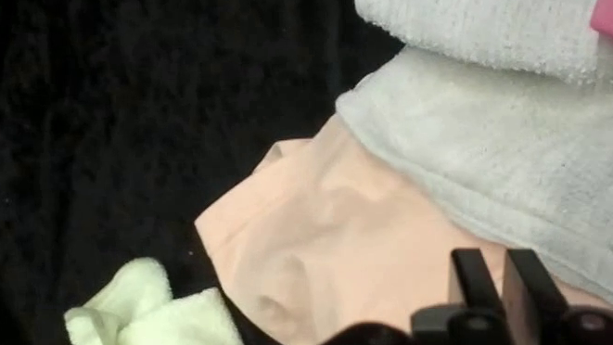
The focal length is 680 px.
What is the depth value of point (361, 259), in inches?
12 in
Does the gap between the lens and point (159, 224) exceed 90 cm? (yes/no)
no
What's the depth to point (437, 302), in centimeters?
29 cm
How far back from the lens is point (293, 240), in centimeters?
33 cm
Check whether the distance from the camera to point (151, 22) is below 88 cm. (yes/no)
yes
